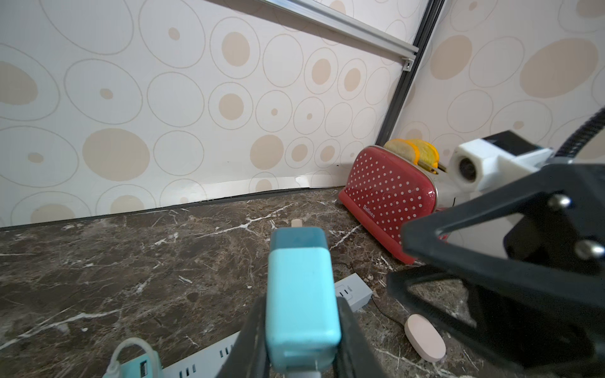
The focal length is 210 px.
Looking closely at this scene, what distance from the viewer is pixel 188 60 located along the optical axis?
41.7 centimetres

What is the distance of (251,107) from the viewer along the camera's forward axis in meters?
0.529

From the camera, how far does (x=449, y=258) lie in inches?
3.80

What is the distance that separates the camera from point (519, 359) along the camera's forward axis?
0.403ft

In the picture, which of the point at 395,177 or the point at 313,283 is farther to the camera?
the point at 395,177

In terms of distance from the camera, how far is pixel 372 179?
1.772 feet

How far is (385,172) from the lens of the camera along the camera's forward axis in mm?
505

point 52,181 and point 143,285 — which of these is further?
point 52,181

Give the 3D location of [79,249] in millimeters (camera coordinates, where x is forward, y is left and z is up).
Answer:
(351, 367, -94)

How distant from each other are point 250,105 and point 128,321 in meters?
0.447

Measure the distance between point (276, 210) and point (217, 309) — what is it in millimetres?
275

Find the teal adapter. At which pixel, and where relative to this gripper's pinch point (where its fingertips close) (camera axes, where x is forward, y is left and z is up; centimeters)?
(301, 294), offset (-1.9, 0.0, 1.4)

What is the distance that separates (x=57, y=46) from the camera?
1.072ft

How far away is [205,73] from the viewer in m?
0.442

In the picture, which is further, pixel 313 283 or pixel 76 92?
pixel 76 92

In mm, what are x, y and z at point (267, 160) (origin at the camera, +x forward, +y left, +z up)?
(635, 99, 79)

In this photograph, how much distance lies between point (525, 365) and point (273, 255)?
15.9 cm

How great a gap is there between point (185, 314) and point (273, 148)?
43.4 cm
